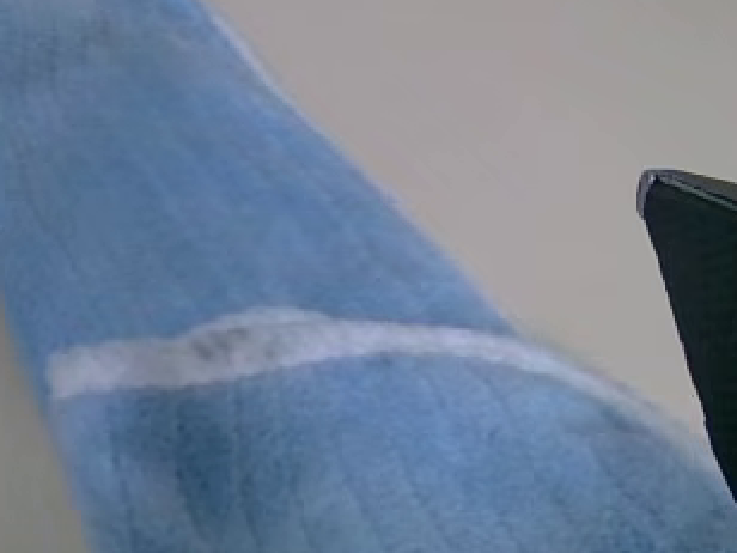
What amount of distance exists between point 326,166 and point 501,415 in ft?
0.311

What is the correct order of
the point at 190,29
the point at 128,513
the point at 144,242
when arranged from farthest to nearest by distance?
the point at 190,29, the point at 144,242, the point at 128,513

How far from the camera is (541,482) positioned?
7.99 inches

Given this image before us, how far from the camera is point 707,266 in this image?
3.76 inches

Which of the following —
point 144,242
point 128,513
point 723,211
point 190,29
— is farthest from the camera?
point 190,29

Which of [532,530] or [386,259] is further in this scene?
[386,259]

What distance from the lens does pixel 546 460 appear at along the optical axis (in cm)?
20.7

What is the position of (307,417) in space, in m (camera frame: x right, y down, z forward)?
(-0.013, 0.029, 0.202)

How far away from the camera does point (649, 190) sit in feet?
0.346

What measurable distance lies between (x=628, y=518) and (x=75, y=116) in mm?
175

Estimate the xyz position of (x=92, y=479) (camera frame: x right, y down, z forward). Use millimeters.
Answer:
(-54, 40, 185)

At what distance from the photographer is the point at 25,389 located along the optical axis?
206 mm

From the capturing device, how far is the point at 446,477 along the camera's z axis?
200 mm

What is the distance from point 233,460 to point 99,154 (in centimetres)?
10.6

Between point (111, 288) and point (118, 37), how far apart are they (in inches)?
4.21

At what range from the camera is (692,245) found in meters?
0.098

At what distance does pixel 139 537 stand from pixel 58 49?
0.165 meters

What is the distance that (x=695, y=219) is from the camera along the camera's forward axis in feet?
0.318

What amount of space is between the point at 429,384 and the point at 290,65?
14.9 cm

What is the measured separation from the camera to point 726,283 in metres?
0.092

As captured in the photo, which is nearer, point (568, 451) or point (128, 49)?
point (568, 451)

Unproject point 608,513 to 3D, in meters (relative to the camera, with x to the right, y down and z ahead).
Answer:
(0.046, 0.046, 0.201)

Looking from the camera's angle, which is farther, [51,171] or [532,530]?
[51,171]
